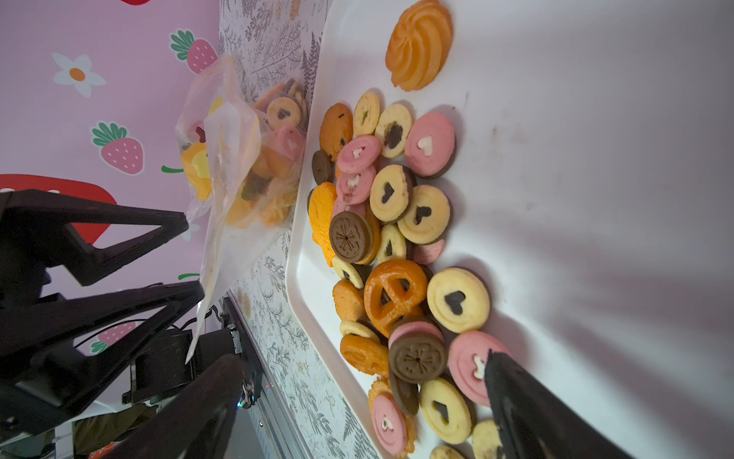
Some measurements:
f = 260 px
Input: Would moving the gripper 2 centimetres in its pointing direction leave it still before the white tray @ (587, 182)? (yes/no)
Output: Yes
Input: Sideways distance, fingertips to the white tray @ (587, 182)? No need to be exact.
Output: 0.08 metres to the right
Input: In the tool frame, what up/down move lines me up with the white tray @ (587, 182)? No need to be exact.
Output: 0.06 metres up
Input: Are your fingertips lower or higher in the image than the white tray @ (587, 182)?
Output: Lower
